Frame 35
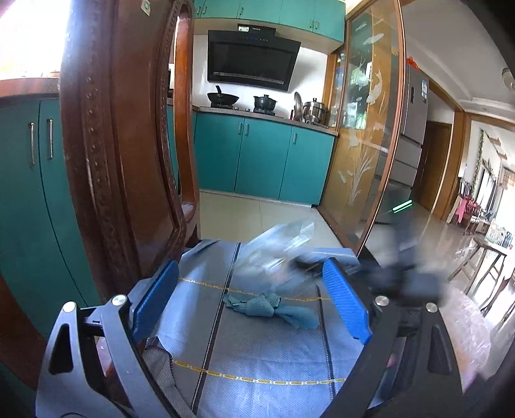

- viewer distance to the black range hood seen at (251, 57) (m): 1.6
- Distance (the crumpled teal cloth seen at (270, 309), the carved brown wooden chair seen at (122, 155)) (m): 0.3
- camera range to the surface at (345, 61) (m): 1.4
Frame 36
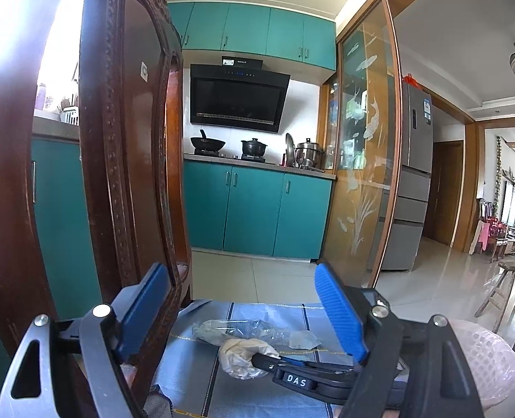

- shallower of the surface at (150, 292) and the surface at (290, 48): surface at (150, 292)
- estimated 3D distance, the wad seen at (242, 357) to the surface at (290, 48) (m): 2.2
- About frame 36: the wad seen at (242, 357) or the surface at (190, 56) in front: wad seen at (242, 357)
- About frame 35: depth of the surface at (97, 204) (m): 0.1
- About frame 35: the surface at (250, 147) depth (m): 1.7
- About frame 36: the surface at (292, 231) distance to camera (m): 1.9
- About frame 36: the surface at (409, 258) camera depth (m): 1.9
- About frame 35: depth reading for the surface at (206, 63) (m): 1.7
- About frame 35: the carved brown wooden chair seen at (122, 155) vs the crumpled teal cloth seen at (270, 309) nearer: carved brown wooden chair
